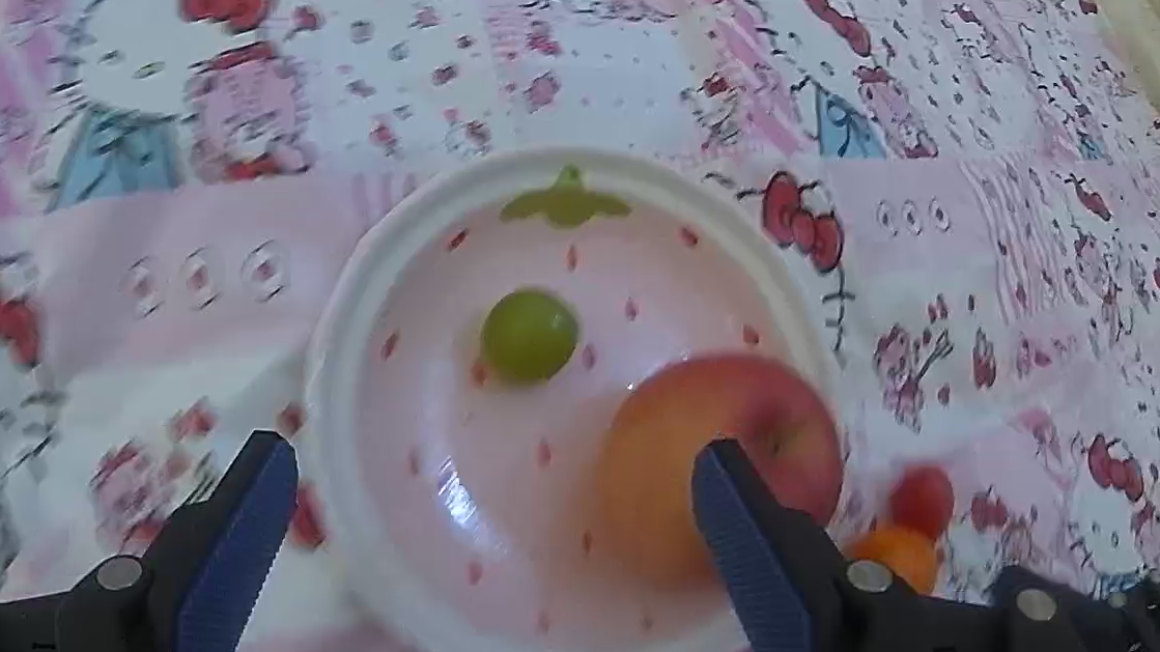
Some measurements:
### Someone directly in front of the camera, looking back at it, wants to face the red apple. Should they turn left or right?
left

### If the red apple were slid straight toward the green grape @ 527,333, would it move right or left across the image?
left

